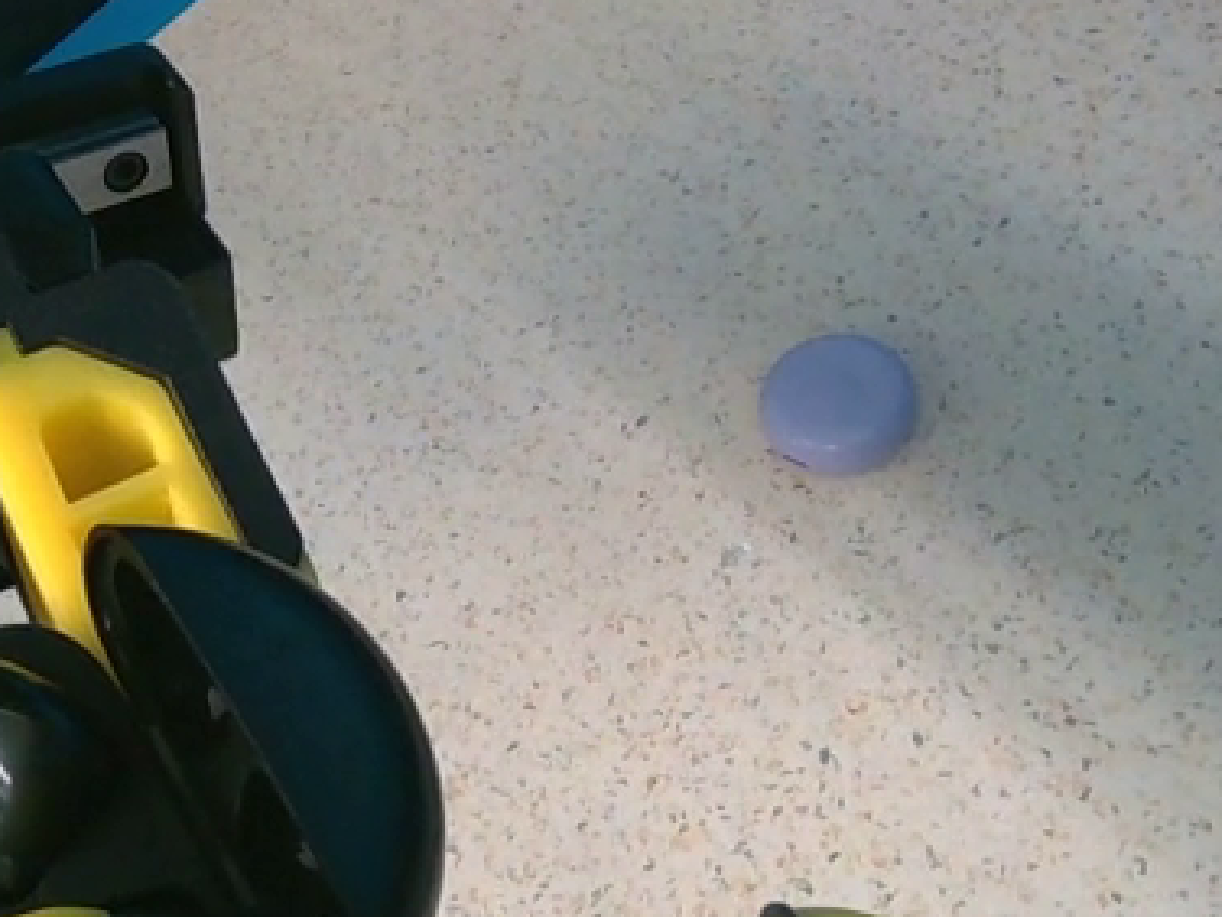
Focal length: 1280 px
Query: Would the small lilac disc at (840, 401) make it through a 11 cm-wide passage?
Result: yes
Query: closer one? the speckled table at (1070, 95) / the case at (307, 746)
Result: case
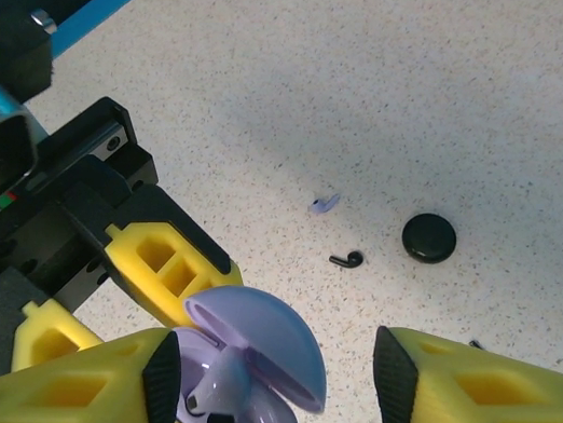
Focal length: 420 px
Query: closer one? the open charging case at (258, 343) / the round black disc at (429, 237)
Result: open charging case
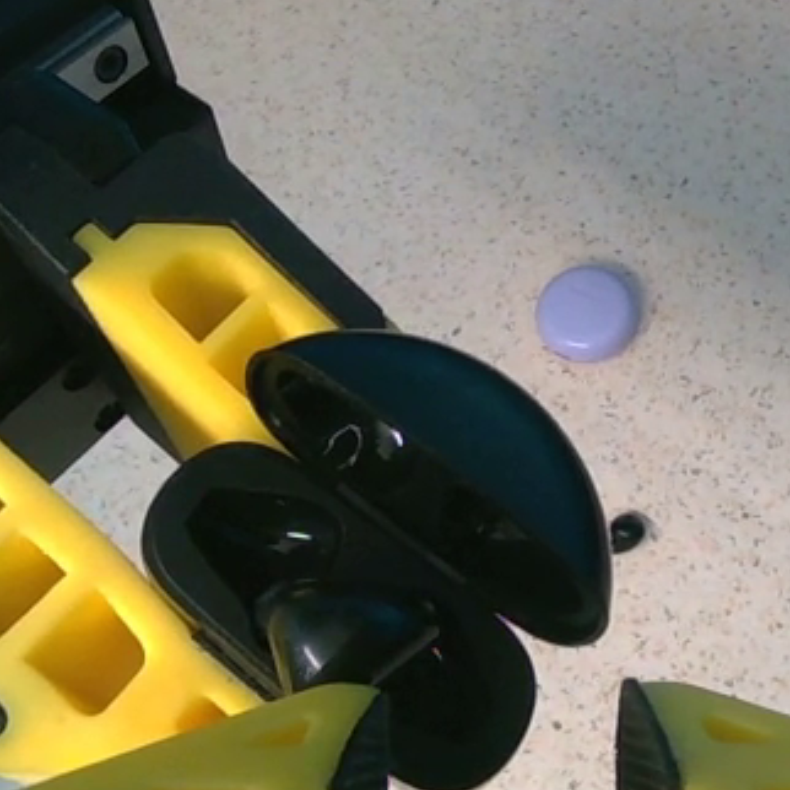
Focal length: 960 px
Query: closer one? the charging case at (249, 521) / the small lavender disc at (585, 310)
Result: charging case
